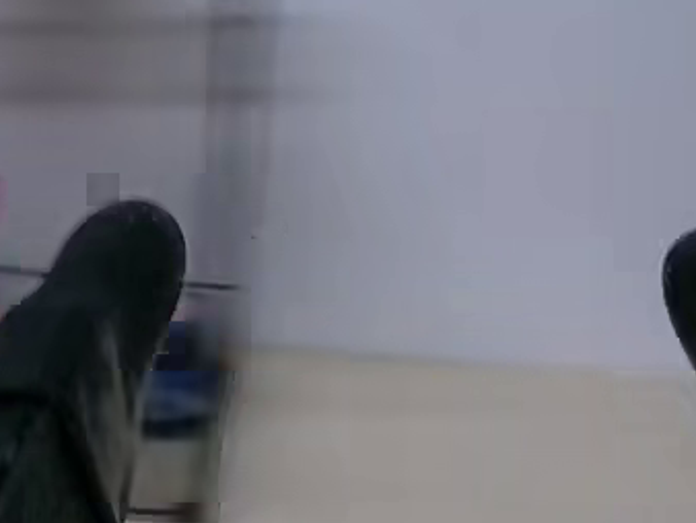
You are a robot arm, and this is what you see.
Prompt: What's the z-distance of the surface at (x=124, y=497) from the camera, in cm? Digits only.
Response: 8.3

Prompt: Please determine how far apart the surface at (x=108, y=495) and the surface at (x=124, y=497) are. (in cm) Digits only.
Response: 0.6

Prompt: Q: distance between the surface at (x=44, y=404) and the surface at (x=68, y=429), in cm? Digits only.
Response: 0.3

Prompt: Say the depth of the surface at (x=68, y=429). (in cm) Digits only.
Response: 7.0

